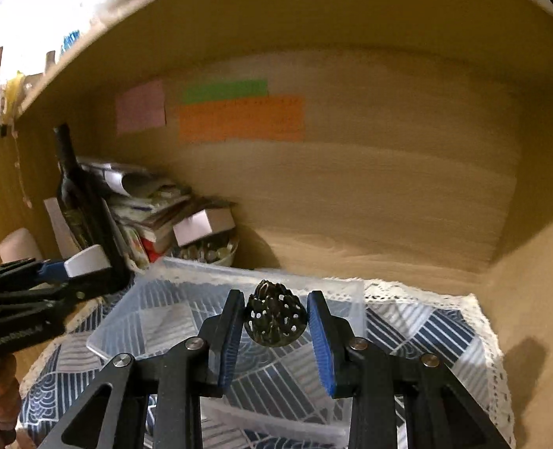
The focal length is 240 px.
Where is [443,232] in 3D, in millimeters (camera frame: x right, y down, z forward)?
(238, 7, 285)

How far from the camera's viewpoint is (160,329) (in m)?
0.27

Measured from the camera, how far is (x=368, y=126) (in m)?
0.27

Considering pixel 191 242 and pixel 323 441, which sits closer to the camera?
pixel 323 441

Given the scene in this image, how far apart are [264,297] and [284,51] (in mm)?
295

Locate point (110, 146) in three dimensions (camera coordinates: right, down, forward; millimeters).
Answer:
(-365, -179, 424)

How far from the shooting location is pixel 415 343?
0.776 feet

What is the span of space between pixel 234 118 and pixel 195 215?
15.0 cm

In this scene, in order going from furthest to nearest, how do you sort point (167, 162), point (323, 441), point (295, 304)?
point (167, 162) → point (323, 441) → point (295, 304)

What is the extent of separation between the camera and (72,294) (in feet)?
0.34

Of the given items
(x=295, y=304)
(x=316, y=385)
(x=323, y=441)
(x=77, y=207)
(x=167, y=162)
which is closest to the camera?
(x=295, y=304)

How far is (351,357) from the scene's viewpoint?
2.80 inches

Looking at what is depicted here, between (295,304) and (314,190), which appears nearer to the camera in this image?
(295,304)

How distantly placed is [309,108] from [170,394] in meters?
0.31

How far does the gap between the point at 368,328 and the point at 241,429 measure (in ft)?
0.63

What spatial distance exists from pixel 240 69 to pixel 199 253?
0.898 ft

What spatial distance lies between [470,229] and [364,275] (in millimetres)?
185

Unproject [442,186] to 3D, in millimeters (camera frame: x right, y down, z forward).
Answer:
(217, -53, 262)

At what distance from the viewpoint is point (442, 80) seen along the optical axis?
0.665 ft

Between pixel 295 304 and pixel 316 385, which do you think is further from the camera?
pixel 316 385

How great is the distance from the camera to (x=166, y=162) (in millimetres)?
394

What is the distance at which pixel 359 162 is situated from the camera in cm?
29.3

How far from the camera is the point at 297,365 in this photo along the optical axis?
23.0cm
